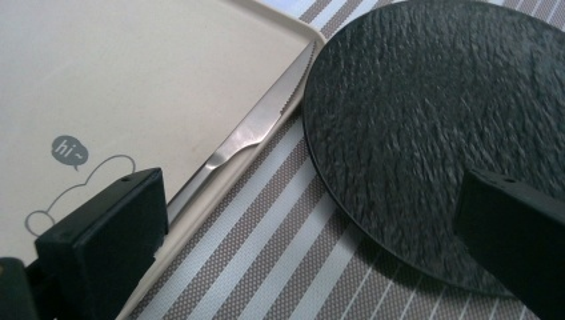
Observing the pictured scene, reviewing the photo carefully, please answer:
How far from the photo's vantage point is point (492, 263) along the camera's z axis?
0.076 meters

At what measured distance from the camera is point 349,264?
0.557 feet

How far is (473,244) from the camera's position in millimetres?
83

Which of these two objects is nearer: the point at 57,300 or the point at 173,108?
the point at 57,300

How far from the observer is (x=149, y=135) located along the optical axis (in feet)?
0.679

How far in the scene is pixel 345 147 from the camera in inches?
7.12

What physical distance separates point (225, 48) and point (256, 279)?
0.583 ft

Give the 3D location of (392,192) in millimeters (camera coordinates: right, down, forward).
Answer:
(65, 19, 170)

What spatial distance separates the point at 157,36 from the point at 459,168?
0.250m

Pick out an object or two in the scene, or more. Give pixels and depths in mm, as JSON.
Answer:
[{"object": "tray", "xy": [135, 74], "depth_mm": 229}, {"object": "plate", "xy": [428, 120], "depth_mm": 192}, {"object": "knife", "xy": [255, 134], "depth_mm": 202}]

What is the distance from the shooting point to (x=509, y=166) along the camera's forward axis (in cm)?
17.8

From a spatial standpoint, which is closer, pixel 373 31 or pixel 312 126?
pixel 312 126

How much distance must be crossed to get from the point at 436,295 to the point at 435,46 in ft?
0.563

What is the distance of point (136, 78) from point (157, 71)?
0.017m

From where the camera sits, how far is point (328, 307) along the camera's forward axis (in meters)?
0.160

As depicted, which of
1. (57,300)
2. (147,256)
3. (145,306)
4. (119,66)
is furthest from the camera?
(119,66)

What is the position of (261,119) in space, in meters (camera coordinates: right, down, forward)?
(-0.014, -0.029, 0.207)

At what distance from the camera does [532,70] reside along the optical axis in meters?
0.202
